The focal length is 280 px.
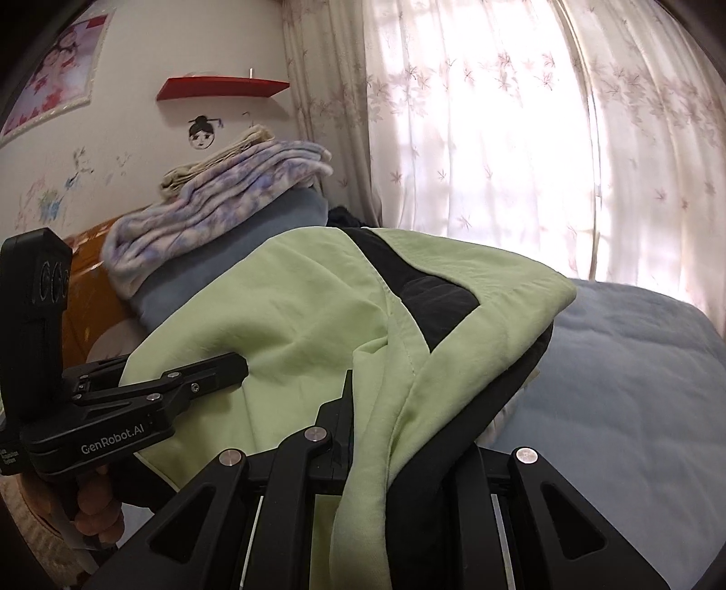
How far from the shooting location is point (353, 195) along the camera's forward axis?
1.693m

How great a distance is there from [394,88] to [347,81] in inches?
12.82

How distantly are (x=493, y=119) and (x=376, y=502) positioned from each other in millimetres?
1539

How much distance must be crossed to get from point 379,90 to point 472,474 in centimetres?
180.2

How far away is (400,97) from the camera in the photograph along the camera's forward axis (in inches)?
49.59

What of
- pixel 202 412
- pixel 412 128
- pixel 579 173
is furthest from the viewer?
pixel 412 128

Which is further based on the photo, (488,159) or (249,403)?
(488,159)

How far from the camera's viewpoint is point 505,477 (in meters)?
0.063

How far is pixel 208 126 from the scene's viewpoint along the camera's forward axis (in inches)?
47.03

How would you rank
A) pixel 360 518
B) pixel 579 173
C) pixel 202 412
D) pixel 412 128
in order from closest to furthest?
1. pixel 360 518
2. pixel 202 412
3. pixel 579 173
4. pixel 412 128

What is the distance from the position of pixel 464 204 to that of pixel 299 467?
1532 millimetres

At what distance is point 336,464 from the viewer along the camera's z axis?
0.074 m

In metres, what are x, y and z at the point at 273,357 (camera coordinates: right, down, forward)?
(-0.062, 0.034, 0.177)

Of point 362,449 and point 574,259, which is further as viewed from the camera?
point 574,259

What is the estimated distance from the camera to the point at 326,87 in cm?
142.1

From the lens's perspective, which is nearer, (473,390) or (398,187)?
(473,390)

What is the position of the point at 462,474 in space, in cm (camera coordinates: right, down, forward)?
(2.7, 4.7, 6.6)

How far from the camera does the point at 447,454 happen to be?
0.072 meters

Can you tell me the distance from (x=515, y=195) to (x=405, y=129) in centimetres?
70.7

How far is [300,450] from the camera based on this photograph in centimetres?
7.4

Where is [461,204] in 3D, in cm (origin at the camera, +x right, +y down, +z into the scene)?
(50.6, -54.8, 138.1)

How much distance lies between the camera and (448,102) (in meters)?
1.132

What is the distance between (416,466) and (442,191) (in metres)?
1.556
